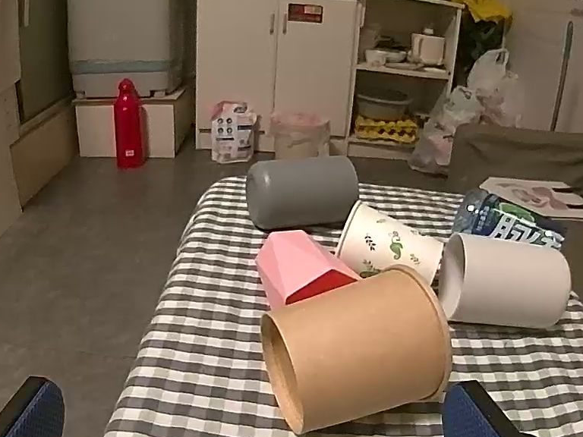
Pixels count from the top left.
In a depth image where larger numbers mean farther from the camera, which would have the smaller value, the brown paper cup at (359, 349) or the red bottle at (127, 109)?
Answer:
The brown paper cup
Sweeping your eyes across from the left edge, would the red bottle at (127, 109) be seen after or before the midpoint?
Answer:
Before
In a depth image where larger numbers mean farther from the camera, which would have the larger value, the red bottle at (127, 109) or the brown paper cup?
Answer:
The red bottle
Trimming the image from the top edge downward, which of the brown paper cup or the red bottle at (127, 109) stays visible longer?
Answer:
The brown paper cup
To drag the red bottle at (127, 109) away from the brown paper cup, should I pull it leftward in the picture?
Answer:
Yes
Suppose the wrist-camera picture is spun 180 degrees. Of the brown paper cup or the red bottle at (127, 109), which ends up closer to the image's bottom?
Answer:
The red bottle
